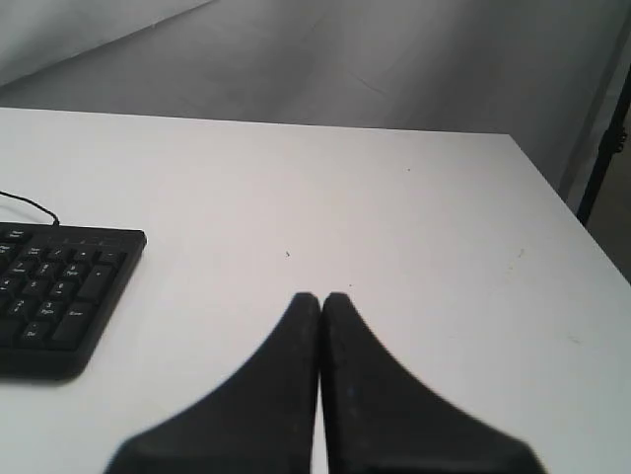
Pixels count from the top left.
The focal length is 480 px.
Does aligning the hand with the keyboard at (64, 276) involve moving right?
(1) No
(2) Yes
1

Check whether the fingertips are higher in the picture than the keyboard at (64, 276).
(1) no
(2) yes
1

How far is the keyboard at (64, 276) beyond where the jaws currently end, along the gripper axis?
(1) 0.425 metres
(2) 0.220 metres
2

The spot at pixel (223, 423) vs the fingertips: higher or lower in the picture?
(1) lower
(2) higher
1

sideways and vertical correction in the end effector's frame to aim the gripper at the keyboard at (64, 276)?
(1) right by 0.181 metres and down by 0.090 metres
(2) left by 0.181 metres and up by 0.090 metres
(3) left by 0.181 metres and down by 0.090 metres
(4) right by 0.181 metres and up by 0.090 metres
3

